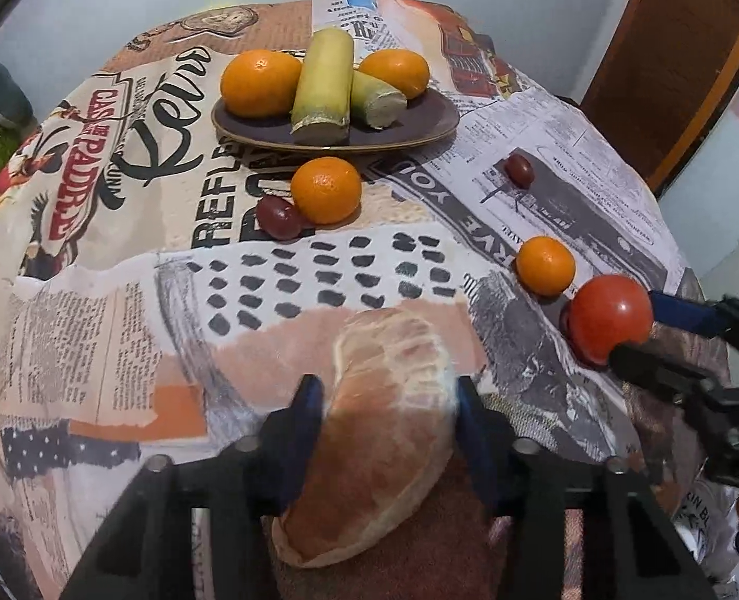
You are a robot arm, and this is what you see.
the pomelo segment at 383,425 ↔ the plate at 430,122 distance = 0.219 meters
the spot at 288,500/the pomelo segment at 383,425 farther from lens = the pomelo segment at 383,425
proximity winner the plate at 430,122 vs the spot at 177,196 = the spot at 177,196
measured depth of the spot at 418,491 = 0.091 meters
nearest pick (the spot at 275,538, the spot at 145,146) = the spot at 275,538
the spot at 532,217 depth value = 0.191 meters
